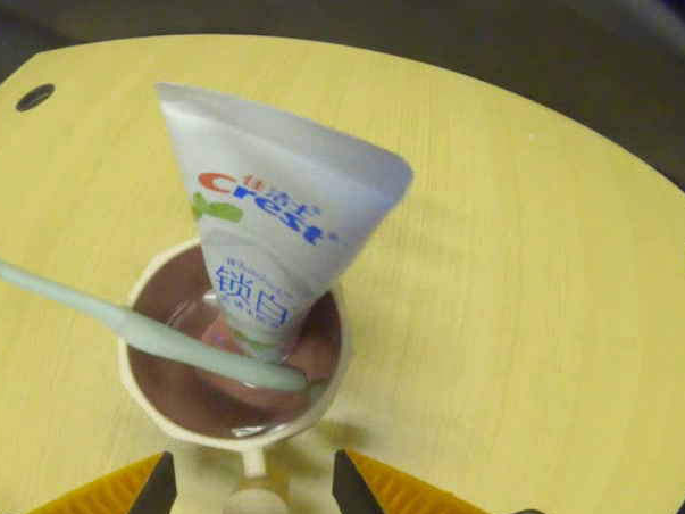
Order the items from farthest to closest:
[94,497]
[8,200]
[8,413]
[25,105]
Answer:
[25,105] > [8,200] > [8,413] > [94,497]

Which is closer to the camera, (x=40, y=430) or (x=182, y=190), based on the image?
(x=40, y=430)

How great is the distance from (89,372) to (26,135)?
300 mm

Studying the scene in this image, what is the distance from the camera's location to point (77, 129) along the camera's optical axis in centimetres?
27.5

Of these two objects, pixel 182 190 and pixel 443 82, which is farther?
pixel 443 82

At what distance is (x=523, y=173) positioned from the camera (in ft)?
1.005

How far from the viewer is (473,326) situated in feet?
0.775

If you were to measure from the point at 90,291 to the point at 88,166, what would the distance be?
5.22 inches

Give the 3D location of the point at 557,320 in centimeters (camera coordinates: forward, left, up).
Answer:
(24.8, -16.5, -4.3)

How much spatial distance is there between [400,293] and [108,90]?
36.1 cm

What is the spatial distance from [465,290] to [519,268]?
0.055 m

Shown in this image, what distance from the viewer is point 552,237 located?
0.280 metres

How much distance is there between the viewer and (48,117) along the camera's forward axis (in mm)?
283

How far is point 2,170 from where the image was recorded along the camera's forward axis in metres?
0.247

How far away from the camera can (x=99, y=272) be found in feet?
0.704

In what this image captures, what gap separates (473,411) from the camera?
210 mm

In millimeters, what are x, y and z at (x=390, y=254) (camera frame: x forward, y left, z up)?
(250, -32, 3)
